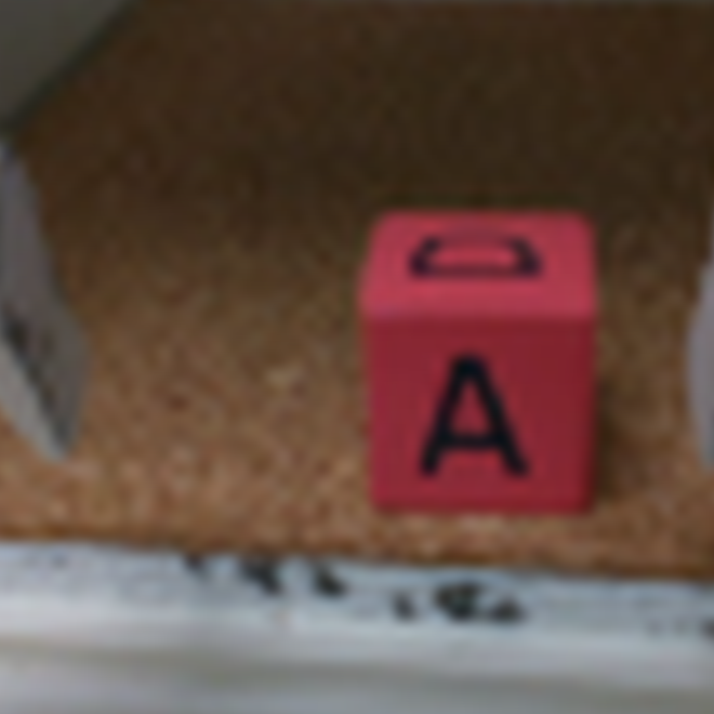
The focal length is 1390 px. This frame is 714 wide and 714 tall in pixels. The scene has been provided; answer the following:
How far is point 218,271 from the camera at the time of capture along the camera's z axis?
0.299m

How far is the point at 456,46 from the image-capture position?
1.419 ft

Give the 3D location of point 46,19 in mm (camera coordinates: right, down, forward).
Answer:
(-88, -97, 407)

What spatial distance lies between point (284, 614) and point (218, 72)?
0.778 feet

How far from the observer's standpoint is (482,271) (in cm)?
21.2

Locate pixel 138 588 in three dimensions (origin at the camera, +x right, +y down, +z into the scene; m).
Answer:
(-0.034, 0.037, 0.222)

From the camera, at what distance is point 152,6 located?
48.1 centimetres

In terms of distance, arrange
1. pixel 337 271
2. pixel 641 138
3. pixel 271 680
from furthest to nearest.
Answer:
pixel 641 138 → pixel 337 271 → pixel 271 680

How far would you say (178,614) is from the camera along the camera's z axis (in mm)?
221

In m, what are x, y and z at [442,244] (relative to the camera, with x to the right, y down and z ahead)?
(0.014, -0.018, 0.222)

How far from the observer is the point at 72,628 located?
0.219 m

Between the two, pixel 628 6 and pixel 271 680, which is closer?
pixel 271 680

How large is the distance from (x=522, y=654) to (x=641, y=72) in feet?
0.793

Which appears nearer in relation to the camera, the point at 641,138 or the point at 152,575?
the point at 152,575

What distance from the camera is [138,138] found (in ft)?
1.221

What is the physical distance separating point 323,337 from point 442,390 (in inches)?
2.61

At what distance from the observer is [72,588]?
0.735 feet

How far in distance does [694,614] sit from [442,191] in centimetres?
15.0

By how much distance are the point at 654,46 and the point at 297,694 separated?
0.284 meters

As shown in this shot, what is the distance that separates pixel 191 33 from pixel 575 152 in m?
0.155

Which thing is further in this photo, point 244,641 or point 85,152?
point 85,152

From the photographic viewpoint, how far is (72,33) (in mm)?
426

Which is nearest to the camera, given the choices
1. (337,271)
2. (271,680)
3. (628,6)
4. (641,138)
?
(271,680)
